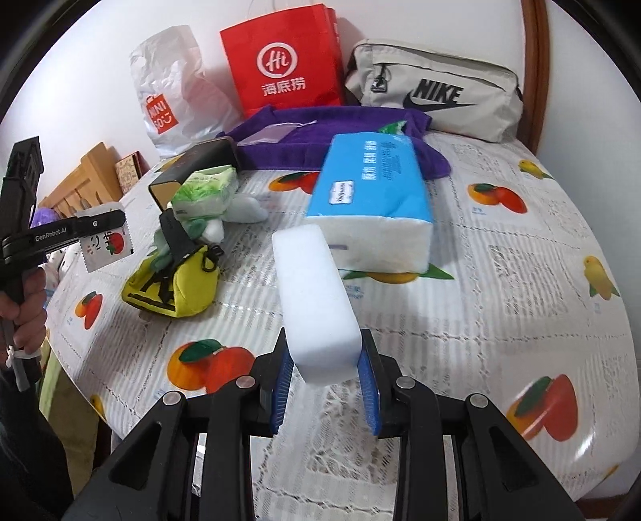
Camera distance of the yellow pouch located at [176, 287] in inches?
Answer:
6.7
Estimate how far the blue tissue pack located at [373, 188] lies from the white sponge block located at [316, 297] in the physical scene. Measure in inches.
Answer:
4.0
Please report the distance between the lens and the blue tissue pack located at [373, 188]. Measure in inches.
Answer:
6.6
How far is the spot at [470, 83] from me, looking through this camera in inches?
Answer:
11.5
Q: distance between the yellow pouch located at [176, 287] and the spot at [446, 354] in inches?
Answer:
8.1
Which one's nearer, the purple towel located at [333, 124] or the green tissue pack located at [204, 190]?
Answer:
green tissue pack
Estimate depth: the spot at [469, 183]. Measure in inches.
Answer:
10.2
